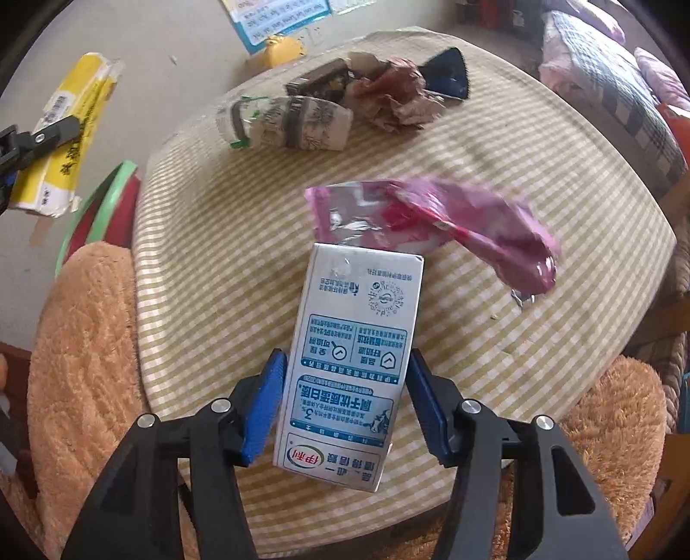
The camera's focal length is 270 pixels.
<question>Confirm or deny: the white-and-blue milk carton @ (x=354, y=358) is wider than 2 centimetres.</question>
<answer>Yes</answer>
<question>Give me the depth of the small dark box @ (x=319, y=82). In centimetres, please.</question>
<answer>18.3 centimetres</answer>
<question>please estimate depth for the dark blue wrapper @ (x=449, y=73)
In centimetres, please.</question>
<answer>17.3 centimetres</answer>
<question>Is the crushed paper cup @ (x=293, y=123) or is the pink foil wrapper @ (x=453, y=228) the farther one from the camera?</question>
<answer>The crushed paper cup</answer>
